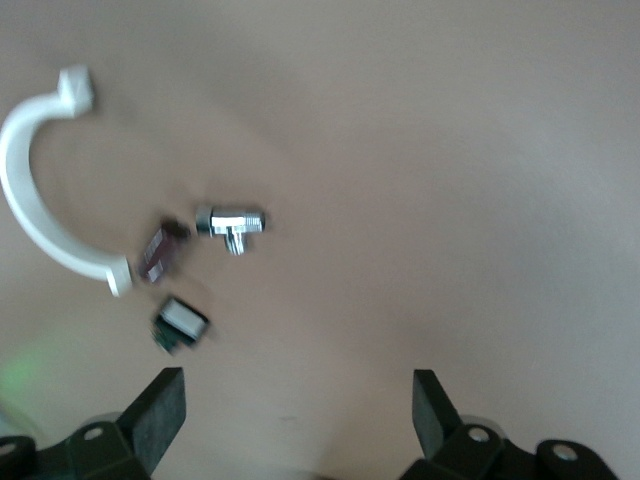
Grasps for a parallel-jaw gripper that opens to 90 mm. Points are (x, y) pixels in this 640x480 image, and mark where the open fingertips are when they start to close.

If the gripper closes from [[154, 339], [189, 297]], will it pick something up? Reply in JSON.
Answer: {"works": true}

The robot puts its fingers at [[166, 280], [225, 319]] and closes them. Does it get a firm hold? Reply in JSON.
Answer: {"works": false, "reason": "misses"}

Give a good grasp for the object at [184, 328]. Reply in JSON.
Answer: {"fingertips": [[150, 305], [208, 341]]}

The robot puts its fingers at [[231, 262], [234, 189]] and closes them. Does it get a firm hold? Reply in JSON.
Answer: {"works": true}

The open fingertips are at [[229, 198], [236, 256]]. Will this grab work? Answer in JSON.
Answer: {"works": true}

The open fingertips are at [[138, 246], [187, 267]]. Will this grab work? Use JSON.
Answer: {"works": true}

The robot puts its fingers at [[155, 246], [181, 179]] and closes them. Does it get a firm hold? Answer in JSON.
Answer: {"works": false, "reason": "finger_hits_object"}

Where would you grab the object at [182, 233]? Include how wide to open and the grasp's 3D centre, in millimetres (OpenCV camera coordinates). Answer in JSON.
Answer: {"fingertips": [[145, 233], [188, 261]], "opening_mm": 47, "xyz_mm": [-146, 3, 363]}

